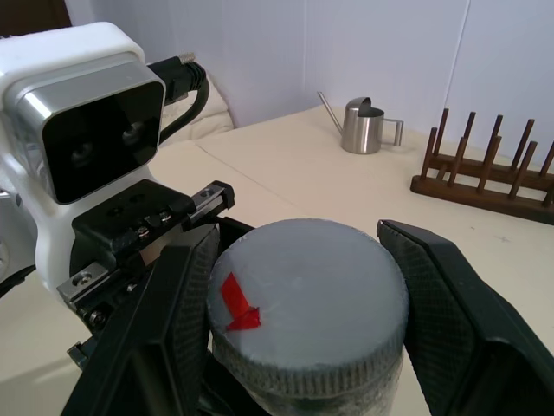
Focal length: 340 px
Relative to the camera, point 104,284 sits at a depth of 11.7 centimetres.
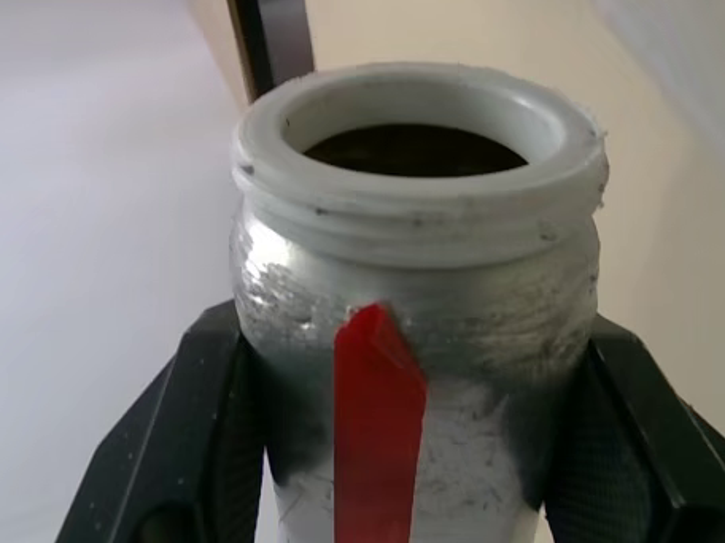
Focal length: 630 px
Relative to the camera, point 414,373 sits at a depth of 6.3 centimetres.
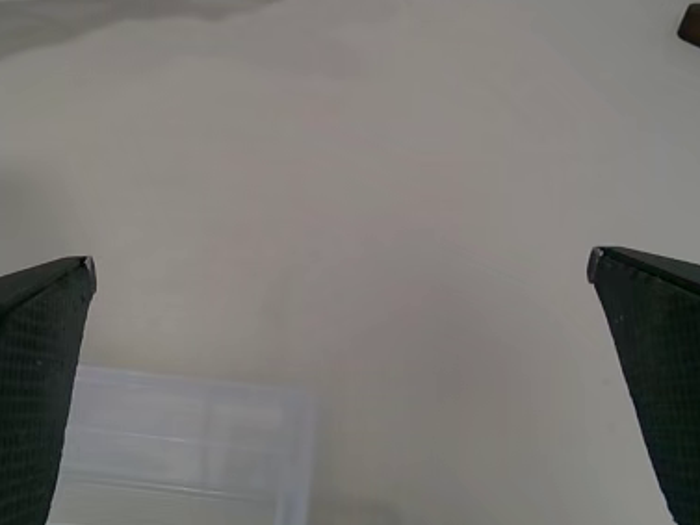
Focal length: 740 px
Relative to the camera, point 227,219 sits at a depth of 32.4 centimetres.
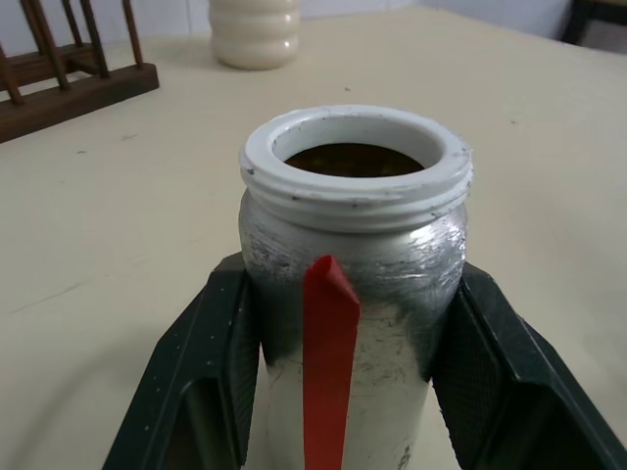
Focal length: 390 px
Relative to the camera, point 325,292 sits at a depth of 6.1 centimetres.
